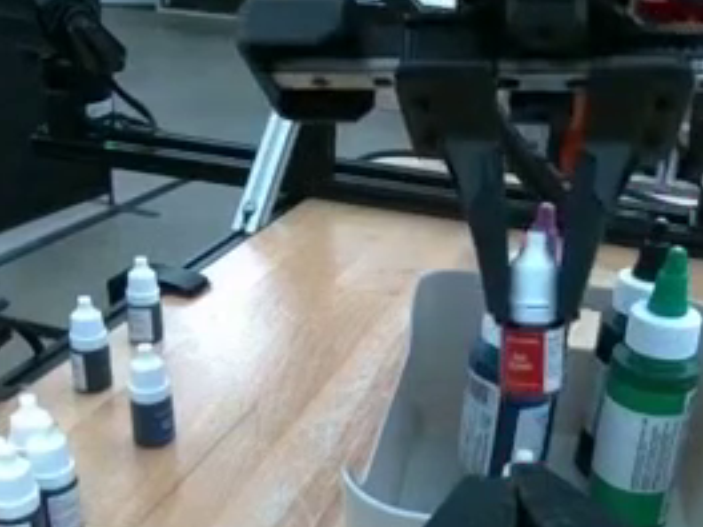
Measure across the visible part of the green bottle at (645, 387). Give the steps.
Real size ≈ 3.5 cm
Edge pixels: (602, 377), (692, 399)
Size in the image = √((692 − 602)² + (399 − 377)²) = 93 px
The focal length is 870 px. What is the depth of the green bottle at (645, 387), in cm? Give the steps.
Depth = focal length × real size ÷ size in the image = 870 × 3.5 ÷ 93 = 32.7 cm
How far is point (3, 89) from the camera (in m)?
2.60
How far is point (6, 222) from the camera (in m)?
2.71
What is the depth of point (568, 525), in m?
0.09
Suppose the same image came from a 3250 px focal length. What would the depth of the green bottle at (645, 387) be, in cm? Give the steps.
Depth = focal length × real size ÷ size in the image = 3250 × 3.5 ÷ 93 = 122.3 cm
